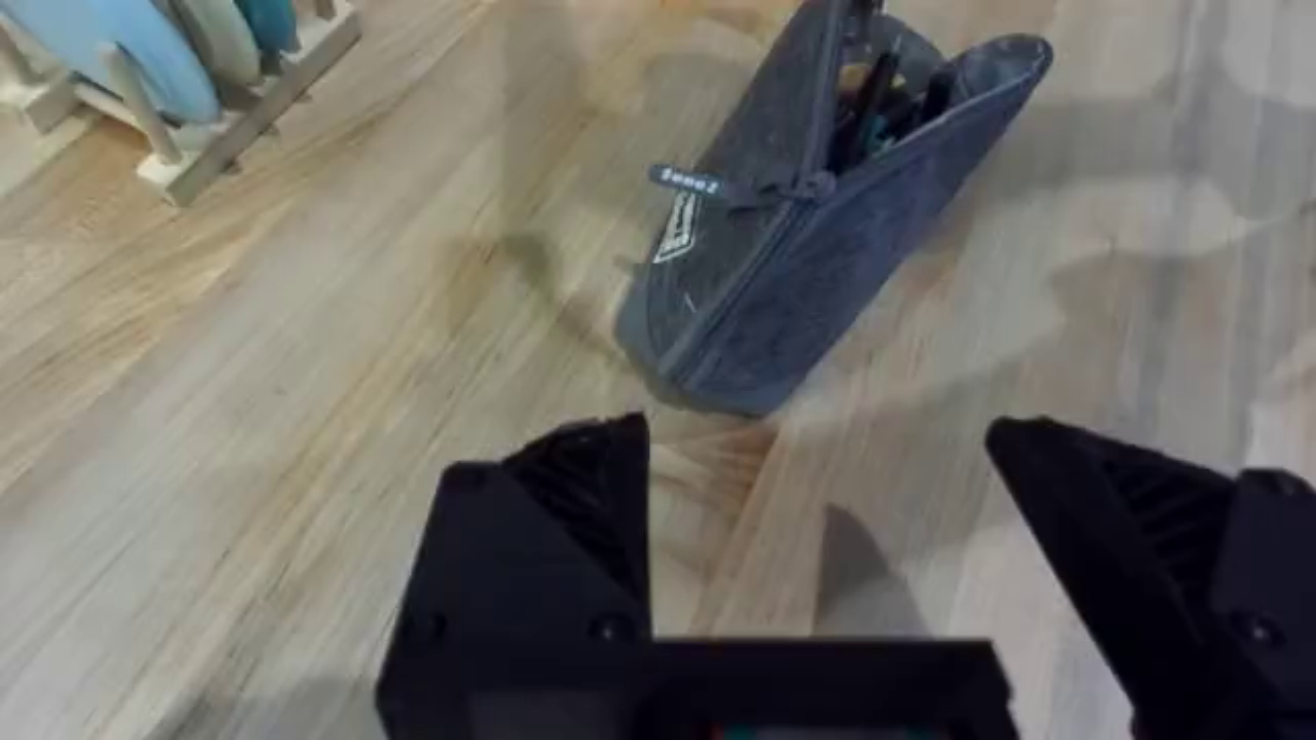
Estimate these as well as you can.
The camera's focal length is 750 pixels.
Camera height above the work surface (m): 0.281
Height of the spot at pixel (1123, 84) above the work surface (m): 0.000
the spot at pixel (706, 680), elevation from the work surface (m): 0.197
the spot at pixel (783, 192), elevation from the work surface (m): 0.086
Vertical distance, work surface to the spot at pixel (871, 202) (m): 0.082
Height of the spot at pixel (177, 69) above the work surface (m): 0.063
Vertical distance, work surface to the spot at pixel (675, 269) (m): 0.043
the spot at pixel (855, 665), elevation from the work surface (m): 0.201
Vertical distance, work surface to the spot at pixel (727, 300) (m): 0.056
